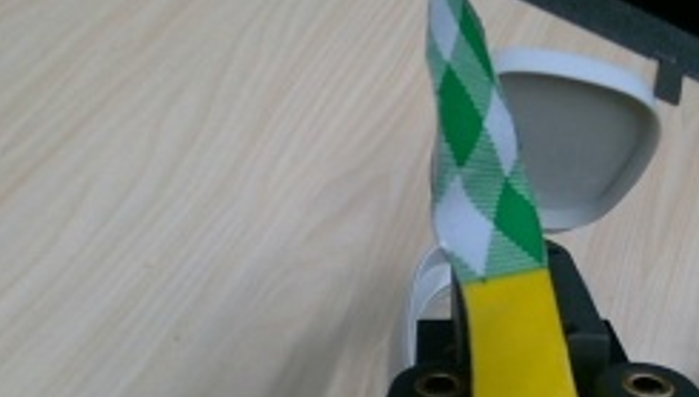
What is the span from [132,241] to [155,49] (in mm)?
140

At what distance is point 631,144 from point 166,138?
26.8 centimetres

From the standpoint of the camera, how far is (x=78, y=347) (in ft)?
1.023

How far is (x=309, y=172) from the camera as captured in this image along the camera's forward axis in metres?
0.379

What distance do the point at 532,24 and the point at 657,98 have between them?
0.112 m

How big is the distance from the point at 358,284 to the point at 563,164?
14.8 cm

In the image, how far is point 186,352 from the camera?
0.313m

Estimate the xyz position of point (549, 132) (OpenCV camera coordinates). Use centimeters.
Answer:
(7.2, -2.4, 21.8)

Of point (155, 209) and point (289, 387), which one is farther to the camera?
point (155, 209)

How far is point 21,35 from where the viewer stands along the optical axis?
1.378 feet

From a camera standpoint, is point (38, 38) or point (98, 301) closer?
point (98, 301)

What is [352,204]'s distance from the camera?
36.9 cm

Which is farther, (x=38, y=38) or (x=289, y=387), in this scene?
(x=38, y=38)

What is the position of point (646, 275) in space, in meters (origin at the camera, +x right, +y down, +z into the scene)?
(0.182, 0.047, 0.355)

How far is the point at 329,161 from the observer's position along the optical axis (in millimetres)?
385

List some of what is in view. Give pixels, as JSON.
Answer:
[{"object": "green-and-white checked strip", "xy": [475, 147]}]

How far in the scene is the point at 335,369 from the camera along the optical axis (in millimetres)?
312

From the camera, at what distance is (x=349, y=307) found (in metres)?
0.332
